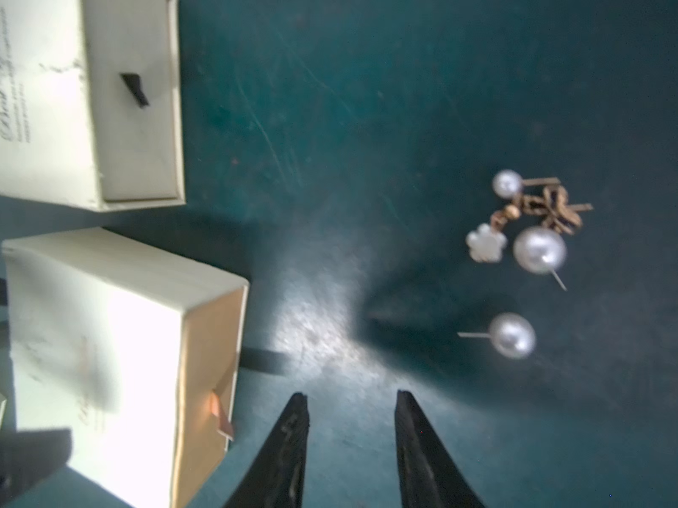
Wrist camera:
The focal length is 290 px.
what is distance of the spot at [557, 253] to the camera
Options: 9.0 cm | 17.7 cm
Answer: 9.0 cm
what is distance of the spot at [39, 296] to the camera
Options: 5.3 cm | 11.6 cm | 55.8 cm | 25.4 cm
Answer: 11.6 cm
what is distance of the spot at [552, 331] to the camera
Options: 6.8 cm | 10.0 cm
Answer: 10.0 cm
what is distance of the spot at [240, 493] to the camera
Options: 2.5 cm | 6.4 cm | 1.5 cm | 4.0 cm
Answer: 6.4 cm
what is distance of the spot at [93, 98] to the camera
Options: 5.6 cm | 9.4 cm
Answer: 9.4 cm
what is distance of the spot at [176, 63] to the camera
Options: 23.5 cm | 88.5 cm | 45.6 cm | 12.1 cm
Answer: 12.1 cm
